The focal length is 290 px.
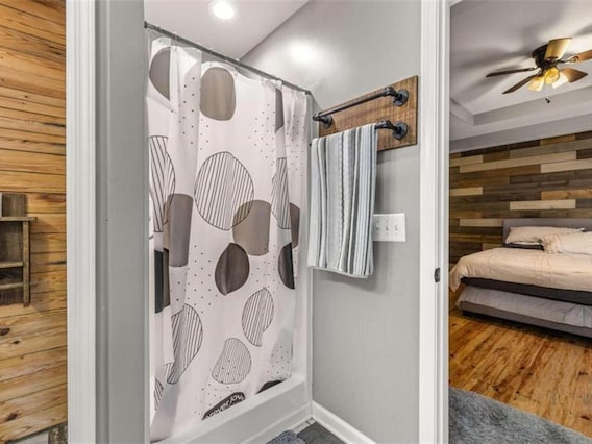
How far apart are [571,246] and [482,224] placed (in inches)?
54.2

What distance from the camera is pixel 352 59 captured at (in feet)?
4.61

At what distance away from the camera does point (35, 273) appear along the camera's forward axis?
1.49m

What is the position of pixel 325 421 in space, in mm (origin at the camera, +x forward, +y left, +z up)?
(1501, -160, -1054)

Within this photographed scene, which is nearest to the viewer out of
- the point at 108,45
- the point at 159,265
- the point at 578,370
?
the point at 108,45

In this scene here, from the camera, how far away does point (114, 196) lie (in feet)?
2.52

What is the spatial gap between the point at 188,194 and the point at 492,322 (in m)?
3.30

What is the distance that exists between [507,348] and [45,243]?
335cm

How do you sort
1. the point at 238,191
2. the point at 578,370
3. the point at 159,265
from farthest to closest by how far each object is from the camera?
the point at 578,370
the point at 238,191
the point at 159,265

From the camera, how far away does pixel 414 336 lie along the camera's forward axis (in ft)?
3.82

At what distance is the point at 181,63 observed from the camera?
1.19 m

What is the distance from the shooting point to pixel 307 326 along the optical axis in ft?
5.37

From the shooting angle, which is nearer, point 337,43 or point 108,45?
point 108,45

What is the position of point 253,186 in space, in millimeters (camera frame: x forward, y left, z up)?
(1397, 201, 175)

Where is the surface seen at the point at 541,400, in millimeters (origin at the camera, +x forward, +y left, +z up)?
(1678, -1504, -1093)

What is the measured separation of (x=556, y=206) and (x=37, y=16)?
5.55 metres

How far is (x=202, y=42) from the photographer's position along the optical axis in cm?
211

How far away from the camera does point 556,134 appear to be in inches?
146

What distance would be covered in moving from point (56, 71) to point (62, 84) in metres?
0.07

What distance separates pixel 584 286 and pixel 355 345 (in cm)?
243

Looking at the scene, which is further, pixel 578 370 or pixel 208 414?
pixel 578 370

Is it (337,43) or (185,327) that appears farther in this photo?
(337,43)

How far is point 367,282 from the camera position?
1346 millimetres
